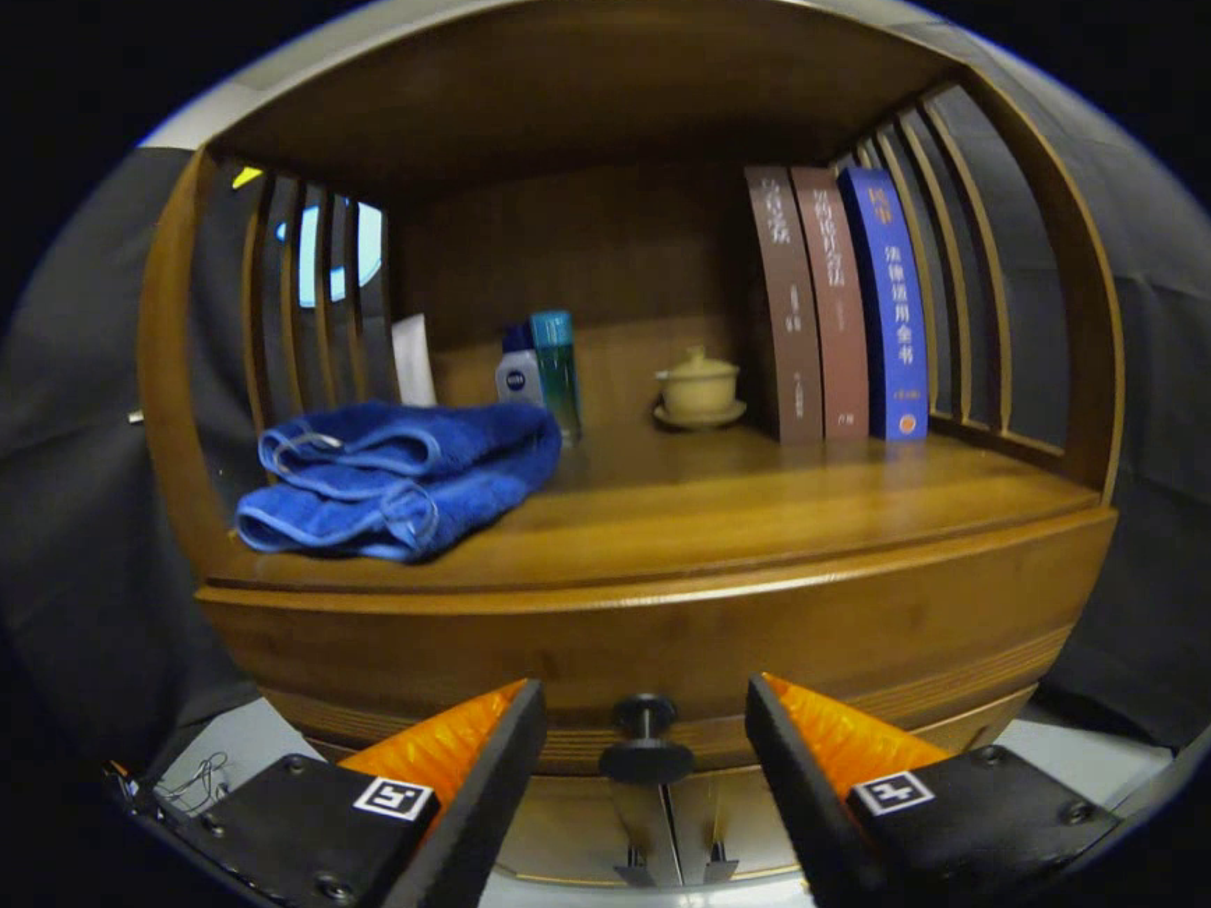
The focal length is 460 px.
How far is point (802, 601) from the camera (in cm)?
15.6
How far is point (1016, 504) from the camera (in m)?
0.17
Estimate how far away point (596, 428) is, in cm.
48.3
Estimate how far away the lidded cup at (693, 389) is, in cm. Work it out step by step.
Actual span ~ 7.0 cm
Edge pixels: (659, 389), (735, 389)
Apparent span = 735 - 659 = 76 px
Depth = focal length * actual span / apparent span = 460 * 7.0 / 76 = 42.4 cm
